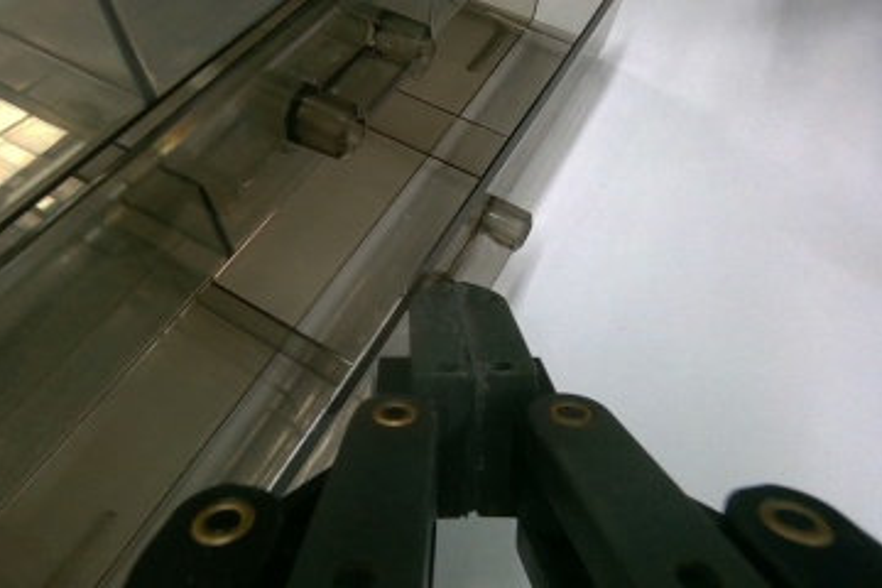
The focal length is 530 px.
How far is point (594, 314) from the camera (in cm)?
13.4
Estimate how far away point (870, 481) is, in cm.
11.8
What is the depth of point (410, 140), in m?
0.158
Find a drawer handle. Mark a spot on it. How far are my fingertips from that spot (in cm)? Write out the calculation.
Where the fingertips would meet: pixel (447, 329), depth: about 11.4 cm
Drawer handle: pixel (505, 224), depth: about 11.7 cm
Ahead = object depth - fingertip depth = 11.7 - 11.4 = 0.3 cm
Right of the fingertips: about 1.3 cm
Down from the fingertips: about -2.3 cm
Total distance = sqrt(ahead^2 + right^2 + down^2) = sqrt(0.3^2 + 1.3^2 + (-2.3)^2) = 2.7 cm
